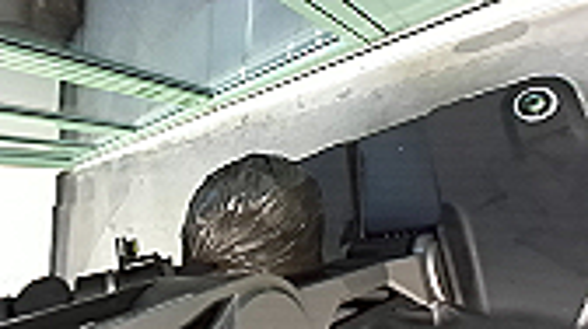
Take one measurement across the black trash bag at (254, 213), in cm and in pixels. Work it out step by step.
Physical size ≈ 21.7 cm
Opposite edges: (191, 210), (324, 218)
Size in pixels = √((324 - 191)² + (218 - 210)²) = 133 px
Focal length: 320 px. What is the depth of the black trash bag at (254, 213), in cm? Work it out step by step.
Distance = focal length × physical size / size in pixels = 320 × 21.7 / 133 = 52.2 cm
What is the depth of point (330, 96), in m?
1.155
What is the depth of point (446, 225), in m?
0.587
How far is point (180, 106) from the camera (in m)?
1.685
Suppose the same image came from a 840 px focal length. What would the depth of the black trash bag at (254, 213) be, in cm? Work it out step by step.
Distance = focal length × physical size / size in pixels = 840 × 21.7 / 133 = 137.1 cm
